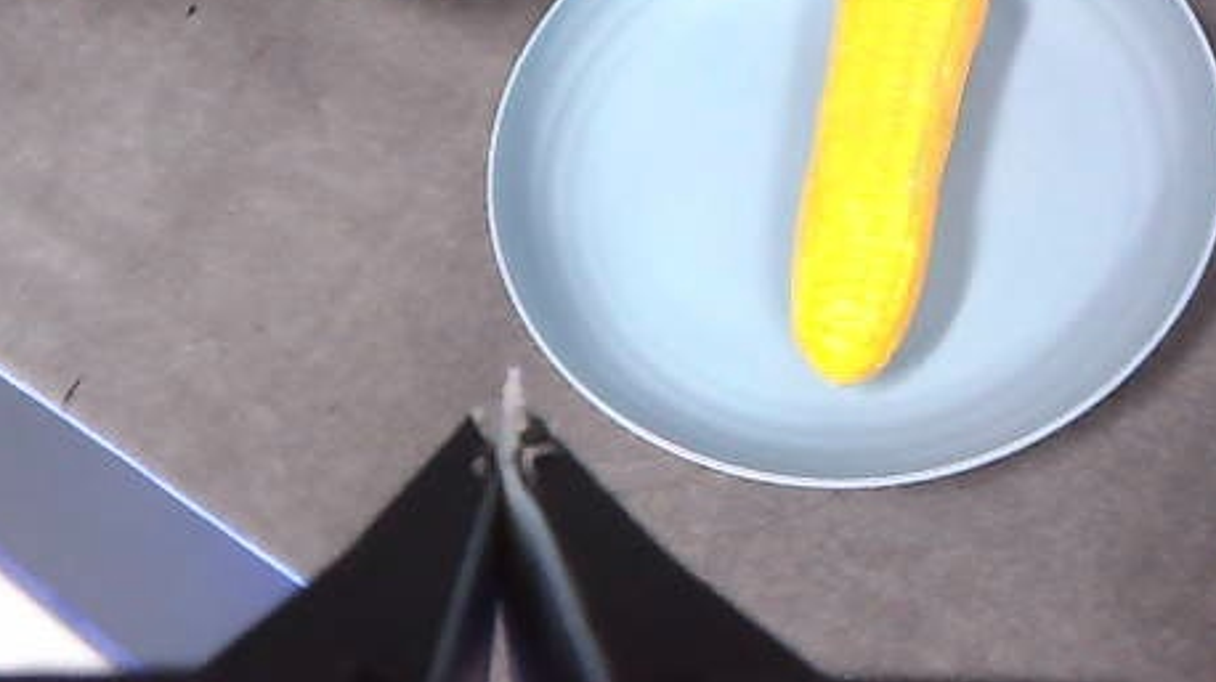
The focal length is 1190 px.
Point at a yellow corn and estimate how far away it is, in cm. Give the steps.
Location: (912, 3)
Opposite edges: (812, 141), (942, 172)
Span in pixels = sqrt((942 - 812)^2 + (172 - 141)^2) = 134 px
Physical span: about 3.4 cm
Depth = focal length * physical span / span in pixels = 1190 * 3.4 / 134 = 30.2 cm
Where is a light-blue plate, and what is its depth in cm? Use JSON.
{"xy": [662, 94], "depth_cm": 38.6}
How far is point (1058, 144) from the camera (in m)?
0.337
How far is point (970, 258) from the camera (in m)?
0.331
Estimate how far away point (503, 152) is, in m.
0.375
